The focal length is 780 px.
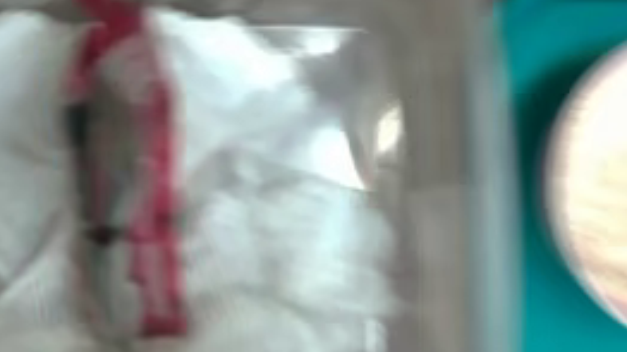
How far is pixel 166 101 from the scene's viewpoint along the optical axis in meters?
0.213

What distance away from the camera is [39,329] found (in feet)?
0.902

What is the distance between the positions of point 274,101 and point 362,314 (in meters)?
0.083

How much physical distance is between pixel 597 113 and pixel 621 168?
0.032 metres

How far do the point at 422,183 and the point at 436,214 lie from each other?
14 millimetres

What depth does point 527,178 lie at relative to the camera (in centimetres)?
32.2

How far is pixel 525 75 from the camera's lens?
1.057 feet

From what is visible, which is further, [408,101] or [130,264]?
[408,101]

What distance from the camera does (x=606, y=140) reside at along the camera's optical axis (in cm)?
30.0

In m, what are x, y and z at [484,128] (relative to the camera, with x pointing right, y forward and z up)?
(0.048, 0.215, 0.013)

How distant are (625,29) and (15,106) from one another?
0.249 metres

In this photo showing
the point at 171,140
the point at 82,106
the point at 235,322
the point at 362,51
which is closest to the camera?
the point at 82,106

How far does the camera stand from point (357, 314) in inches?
11.13

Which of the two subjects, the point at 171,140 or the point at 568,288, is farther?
the point at 568,288

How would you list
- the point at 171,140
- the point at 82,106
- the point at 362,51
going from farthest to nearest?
the point at 362,51 > the point at 171,140 > the point at 82,106

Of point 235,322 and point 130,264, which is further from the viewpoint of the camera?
point 235,322

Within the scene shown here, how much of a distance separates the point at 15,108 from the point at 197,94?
0.066m

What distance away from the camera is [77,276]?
0.277 meters

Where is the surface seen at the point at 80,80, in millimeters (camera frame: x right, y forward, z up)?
(-60, 202, 25)

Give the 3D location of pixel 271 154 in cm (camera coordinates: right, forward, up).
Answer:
(-1.4, 27.5, 0.8)

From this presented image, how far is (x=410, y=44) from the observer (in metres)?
0.309

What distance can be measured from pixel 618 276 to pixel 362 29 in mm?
141

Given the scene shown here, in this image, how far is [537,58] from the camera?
32.3 cm
